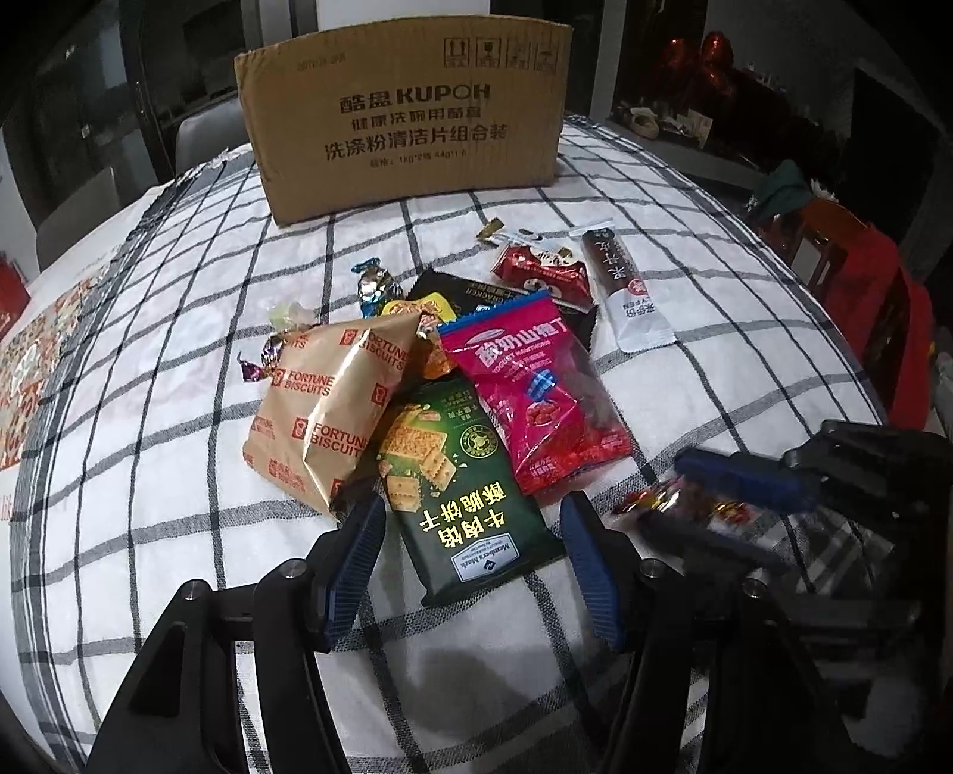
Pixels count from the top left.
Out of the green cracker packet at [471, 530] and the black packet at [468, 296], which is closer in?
The green cracker packet is closer to the camera.
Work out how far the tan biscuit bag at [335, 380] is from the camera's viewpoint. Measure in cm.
It's about 11.7 cm away.
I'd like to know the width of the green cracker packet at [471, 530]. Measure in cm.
My estimate is 4.4 cm.
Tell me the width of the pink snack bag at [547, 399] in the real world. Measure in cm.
The pink snack bag at [547, 399]: about 4.5 cm.
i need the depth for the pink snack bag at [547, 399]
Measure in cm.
The camera is 13.0 cm from the pink snack bag at [547, 399].
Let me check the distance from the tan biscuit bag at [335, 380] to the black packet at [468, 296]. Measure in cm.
Best guess: 8.5 cm.
